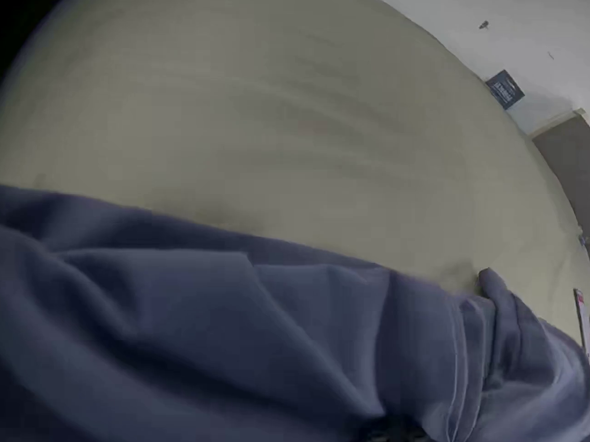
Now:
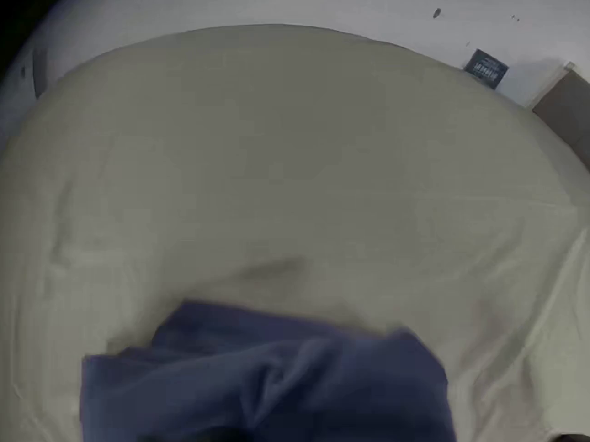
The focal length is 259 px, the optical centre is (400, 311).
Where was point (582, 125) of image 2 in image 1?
[575, 165]
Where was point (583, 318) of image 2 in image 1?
[567, 328]
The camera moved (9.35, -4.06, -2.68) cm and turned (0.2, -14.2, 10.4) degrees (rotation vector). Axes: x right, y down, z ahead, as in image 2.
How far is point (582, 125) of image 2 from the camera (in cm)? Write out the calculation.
Match in image 1: (575, 165)
Lens distortion: too large to triangulate
Depth by eye ≈ 63.2 cm
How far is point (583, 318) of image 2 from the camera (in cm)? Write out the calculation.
Match in image 1: (567, 328)
Lens distortion: too large to triangulate
Depth by eye ≈ 33.1 cm
